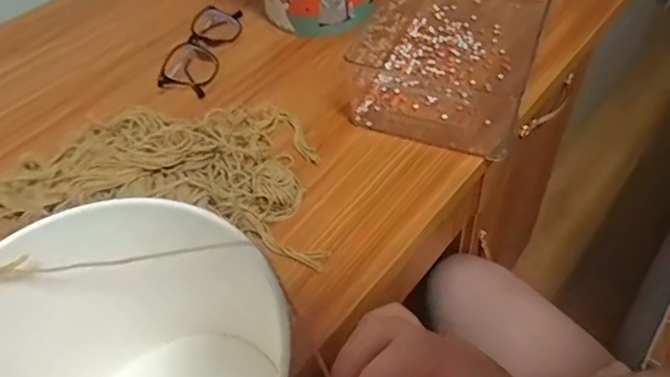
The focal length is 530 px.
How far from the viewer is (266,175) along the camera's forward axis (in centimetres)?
43.4

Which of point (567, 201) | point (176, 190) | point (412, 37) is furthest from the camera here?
point (567, 201)

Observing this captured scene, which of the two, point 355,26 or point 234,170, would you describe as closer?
point 234,170

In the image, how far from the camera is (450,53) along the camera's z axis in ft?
1.77

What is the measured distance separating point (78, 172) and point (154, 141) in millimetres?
55

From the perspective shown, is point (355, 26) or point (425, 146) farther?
point (355, 26)

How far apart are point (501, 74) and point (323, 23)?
7.76 inches

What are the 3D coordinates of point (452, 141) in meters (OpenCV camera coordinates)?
(0.104, -0.042, 0.454)

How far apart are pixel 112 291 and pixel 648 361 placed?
0.63 metres

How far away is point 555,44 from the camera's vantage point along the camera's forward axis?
0.72 m

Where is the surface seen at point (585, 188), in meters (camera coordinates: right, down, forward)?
(0.668, 0.000, 1.345)

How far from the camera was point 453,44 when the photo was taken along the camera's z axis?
54.6cm

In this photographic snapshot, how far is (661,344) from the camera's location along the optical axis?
25.69 inches

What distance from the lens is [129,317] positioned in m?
0.34

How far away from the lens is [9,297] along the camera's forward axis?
280 millimetres

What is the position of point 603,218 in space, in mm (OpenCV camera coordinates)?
(719, 79, 1345)

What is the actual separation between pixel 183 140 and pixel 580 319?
140.5cm

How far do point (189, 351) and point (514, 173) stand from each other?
23.07 inches

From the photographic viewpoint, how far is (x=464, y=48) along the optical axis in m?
0.54

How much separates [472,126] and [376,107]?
0.300 ft

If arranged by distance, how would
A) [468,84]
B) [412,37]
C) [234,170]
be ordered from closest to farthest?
[234,170]
[468,84]
[412,37]

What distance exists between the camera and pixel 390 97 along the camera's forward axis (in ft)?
1.64

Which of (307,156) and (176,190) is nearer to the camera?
(176,190)
